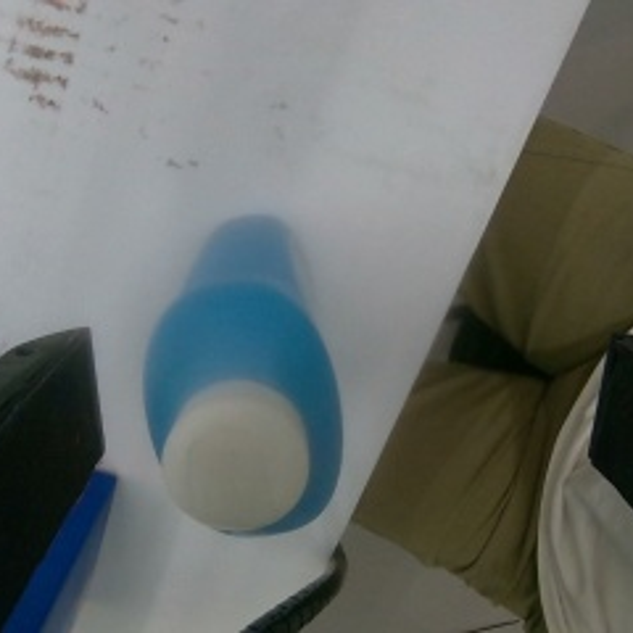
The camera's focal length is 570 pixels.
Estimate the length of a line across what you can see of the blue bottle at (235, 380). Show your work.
True size ≈ 4.9 cm
Endpoints: (146, 403), (328, 358)
Size in the image = √((328 − 146)² + (403 − 358)²) = 187 px
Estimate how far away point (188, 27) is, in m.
0.28
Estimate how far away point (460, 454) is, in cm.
50.0
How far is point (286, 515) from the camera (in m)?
0.14
